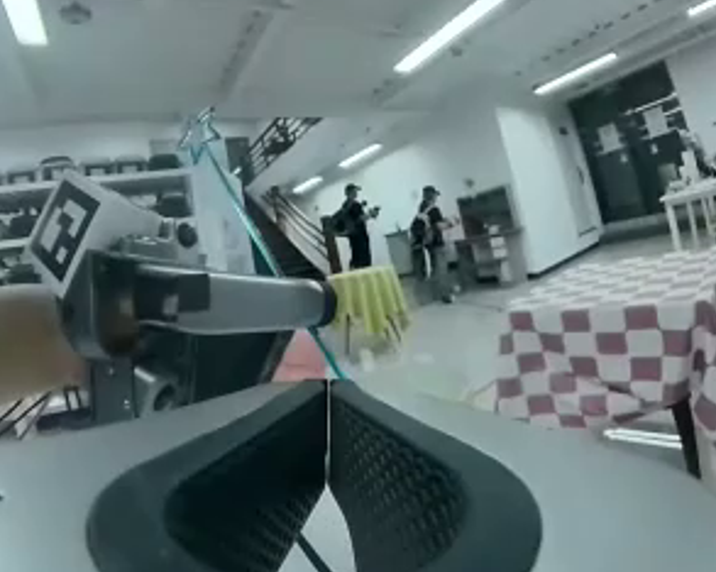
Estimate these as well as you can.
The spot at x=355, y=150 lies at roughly four hundred seventy-two centimetres from the camera.
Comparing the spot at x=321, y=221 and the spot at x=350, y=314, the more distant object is the spot at x=321, y=221.
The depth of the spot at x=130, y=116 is three hundred six centimetres.
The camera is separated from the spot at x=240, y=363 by twenty-two centimetres.
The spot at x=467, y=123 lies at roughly four hundred forty-seven centimetres from the camera.
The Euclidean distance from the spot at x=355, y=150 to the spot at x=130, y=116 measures two hundred eighty-four centimetres.
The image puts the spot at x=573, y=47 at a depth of three hundred ninety centimetres.
